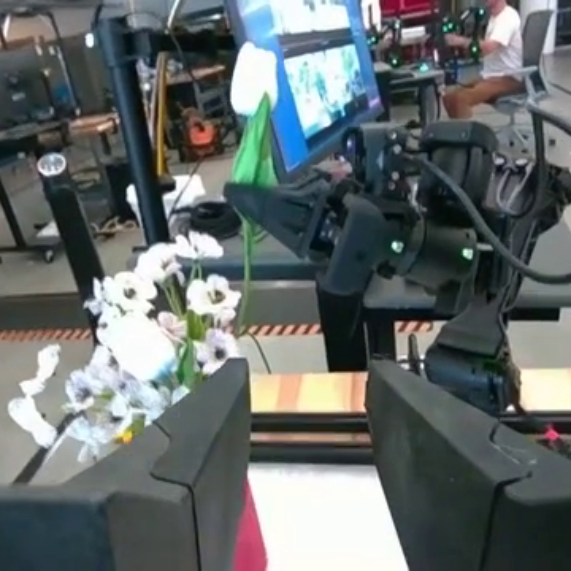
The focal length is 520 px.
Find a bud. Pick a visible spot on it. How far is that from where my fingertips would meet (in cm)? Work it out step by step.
Where the fingertips would meet: pixel (310, 380), depth ~ 11.0 cm
Bud: pixel (257, 72), depth ~ 36.2 cm
Forward = object depth - fingertip depth = 36.2 - 11.0 = 25.2 cm
Right of the fingertips ~ -1.4 cm
Down from the fingertips ~ -17.3 cm
Total distance = sqrt(forward**2 + right**2 + down**2) = sqrt(25.2**2 + (-1.4)**2 + (-17.3)**2) = 30.6 cm
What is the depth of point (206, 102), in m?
5.060
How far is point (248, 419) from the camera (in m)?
0.095
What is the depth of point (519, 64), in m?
3.866
